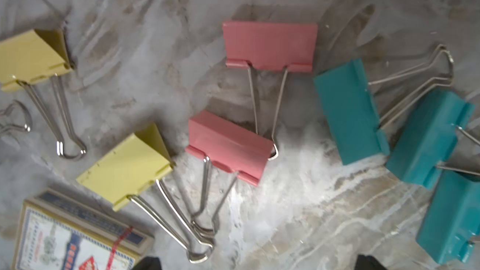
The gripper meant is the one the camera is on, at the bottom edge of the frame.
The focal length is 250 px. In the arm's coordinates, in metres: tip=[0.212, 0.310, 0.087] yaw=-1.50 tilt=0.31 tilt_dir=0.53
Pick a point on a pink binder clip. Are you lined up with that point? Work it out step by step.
Pink binder clip: at (229, 147)
Spot straight below the gripper: (276, 187)
Gap right in the image ≈ -0.027 m
Gap up in the image ≈ 0.029 m
Image right, in the arm's axes = (cos(yaw), sin(yaw)) = (cos(-1.50), sin(-1.50)) = (0.071, -0.997)
Image up, in the arm's axes = (-sin(yaw), cos(yaw)) = (0.997, 0.071)
Move = gap right × image right + gap up × image up = -0.027 × (0.071, -0.997) + 0.029 × (0.997, 0.071) = (0.027, 0.029) m
New position = tip + move = (0.212, 0.310) + (0.027, 0.029) = (0.239, 0.339) m
Length of the move = √(0.027² + 0.029²) = 0.040 m
Lined up (within 0.02 m)? 0.040 ≥ 0.02, so no
